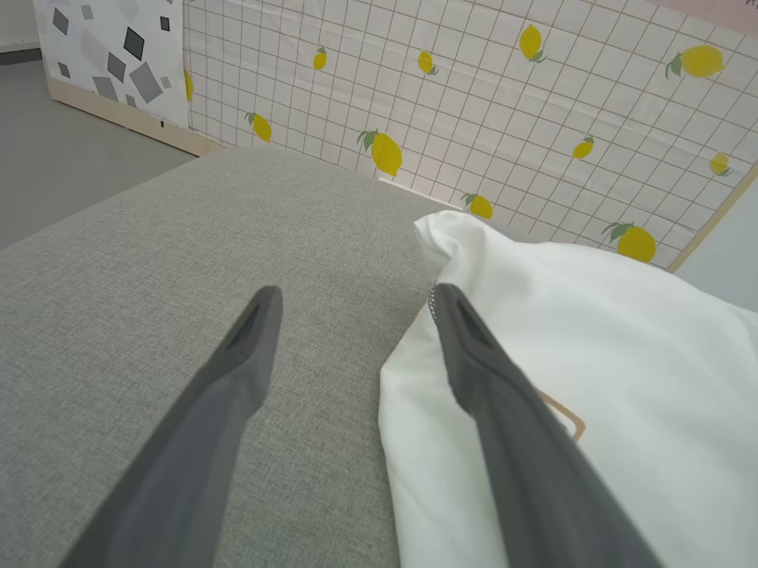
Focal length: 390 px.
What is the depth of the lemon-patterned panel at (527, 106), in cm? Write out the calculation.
Actual span ~ 119.8 cm
Edges: (186, 30), (755, 157)
Apparent span = sqrt((755 - 186)**2 + (157 - 30)**2) = 583 px
Distance = focal length * actual span / apparent span = 390 * 119.8 / 583 = 80.1 cm
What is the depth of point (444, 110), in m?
0.81
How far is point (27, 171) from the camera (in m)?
0.94
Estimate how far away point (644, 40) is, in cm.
63.6
